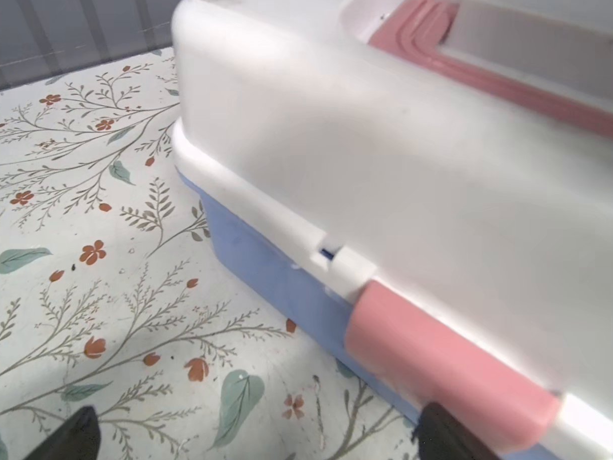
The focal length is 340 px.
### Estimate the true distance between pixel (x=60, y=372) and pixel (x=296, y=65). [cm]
They're about 17.3 cm apart.

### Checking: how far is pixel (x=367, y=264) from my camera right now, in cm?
10.4 cm from the camera.

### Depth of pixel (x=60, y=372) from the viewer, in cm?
It's 15.3 cm away.

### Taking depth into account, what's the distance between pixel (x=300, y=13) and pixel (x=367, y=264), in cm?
Around 7.4 cm, point to point.

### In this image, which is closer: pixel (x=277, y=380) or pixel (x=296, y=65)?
Looks like pixel (x=296, y=65).

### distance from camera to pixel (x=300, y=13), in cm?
Looks like 10.4 cm.

